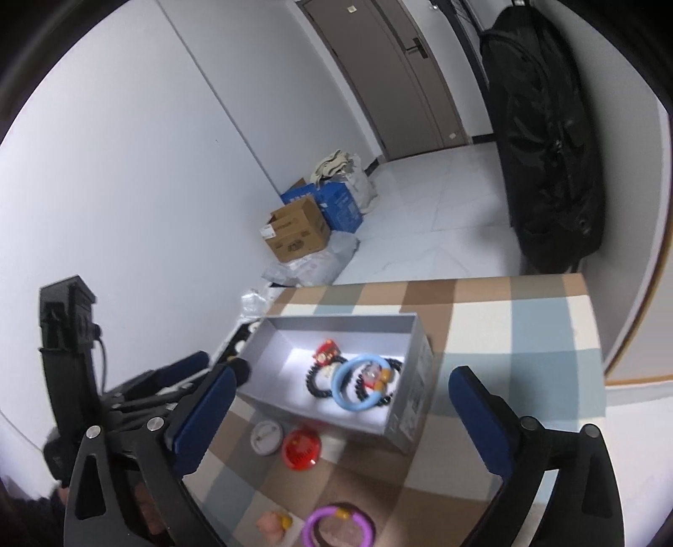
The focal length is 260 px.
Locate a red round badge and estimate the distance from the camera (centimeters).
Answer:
(302,450), 20.5 centimeters

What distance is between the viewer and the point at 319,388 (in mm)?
257

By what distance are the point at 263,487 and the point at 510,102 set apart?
0.533 metres

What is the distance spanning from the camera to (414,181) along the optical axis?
166.4cm

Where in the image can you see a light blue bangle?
[358, 399]

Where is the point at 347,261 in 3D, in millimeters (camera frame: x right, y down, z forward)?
(15, -151, 1239)

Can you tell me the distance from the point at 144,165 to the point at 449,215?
4.661 feet

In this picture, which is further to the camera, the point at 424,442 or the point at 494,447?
the point at 424,442

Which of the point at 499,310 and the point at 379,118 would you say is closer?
the point at 499,310

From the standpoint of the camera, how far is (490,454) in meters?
0.062

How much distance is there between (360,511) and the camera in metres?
0.146

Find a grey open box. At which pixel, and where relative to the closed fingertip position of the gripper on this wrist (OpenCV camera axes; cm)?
(403, 420), offset (4.0, 5.2, 3.2)

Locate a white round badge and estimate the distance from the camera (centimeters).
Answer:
[266,438], 23.3 centimeters

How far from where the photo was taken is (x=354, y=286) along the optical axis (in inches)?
14.45

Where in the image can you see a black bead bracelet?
(311,381)

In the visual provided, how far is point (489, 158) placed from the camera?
58.39 inches

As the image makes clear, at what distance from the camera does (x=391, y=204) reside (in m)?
1.538

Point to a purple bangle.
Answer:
(338, 528)

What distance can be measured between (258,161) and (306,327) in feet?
4.215

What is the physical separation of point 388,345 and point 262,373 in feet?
0.489

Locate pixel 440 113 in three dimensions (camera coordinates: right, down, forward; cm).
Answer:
(84.0, -156.1, 175.9)

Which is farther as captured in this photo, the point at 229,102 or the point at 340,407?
the point at 229,102

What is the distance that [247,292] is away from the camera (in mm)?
1178
